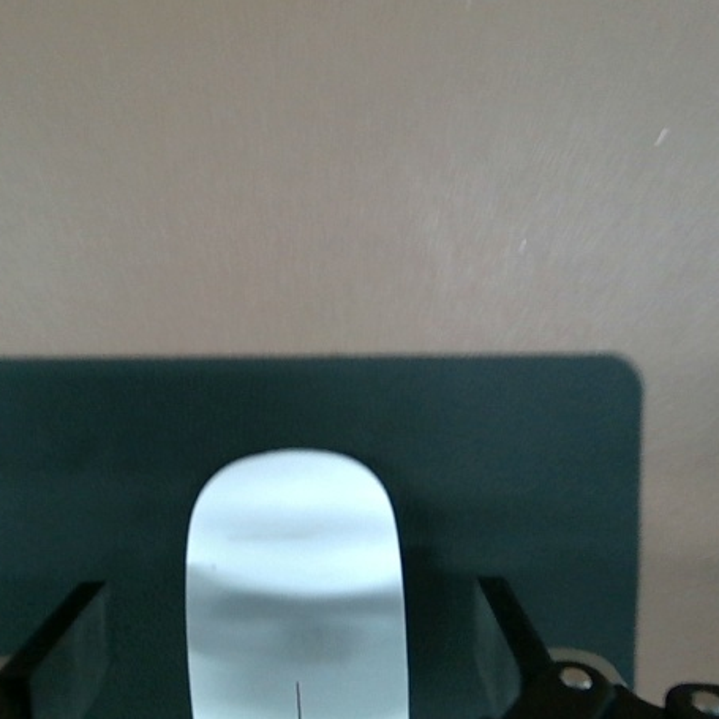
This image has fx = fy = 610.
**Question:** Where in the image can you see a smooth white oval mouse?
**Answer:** <294, 590>

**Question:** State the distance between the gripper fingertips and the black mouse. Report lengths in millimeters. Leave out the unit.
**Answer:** Not in frame.

